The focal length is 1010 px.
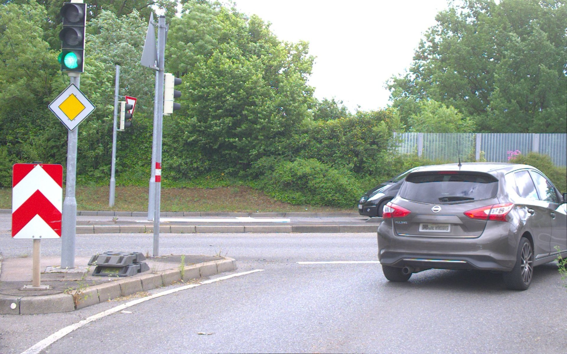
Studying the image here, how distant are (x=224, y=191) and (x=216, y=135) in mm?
1923

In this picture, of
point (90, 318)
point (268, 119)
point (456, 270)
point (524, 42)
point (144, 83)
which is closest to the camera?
point (90, 318)

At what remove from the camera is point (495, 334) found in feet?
30.1

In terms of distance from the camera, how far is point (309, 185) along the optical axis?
104 ft

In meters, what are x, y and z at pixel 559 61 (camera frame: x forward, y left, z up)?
(53.71, -14.74, 5.92)

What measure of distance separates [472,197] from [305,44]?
21.7 metres

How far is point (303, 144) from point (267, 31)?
472 centimetres

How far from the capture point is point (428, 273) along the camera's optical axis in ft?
37.7

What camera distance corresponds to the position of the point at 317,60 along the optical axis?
34.3 m

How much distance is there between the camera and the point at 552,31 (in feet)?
174

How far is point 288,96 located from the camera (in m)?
32.5

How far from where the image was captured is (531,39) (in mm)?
57910

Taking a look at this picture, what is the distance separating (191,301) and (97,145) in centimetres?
2185

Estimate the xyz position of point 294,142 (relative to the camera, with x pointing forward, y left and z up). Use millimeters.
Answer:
(32717, -431, 1011)

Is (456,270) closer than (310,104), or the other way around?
(456,270)

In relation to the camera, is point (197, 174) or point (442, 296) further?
point (197, 174)

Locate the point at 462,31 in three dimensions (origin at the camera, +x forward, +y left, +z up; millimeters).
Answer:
(70169, -12579, 9777)

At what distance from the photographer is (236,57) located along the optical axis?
1281 inches

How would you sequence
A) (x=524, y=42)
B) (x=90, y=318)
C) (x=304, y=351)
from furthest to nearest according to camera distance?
1. (x=524, y=42)
2. (x=90, y=318)
3. (x=304, y=351)

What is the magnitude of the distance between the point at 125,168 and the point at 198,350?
25.0 metres

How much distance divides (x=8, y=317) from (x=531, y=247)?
6.04 m

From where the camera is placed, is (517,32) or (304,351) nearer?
(304,351)

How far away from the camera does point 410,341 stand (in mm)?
8701
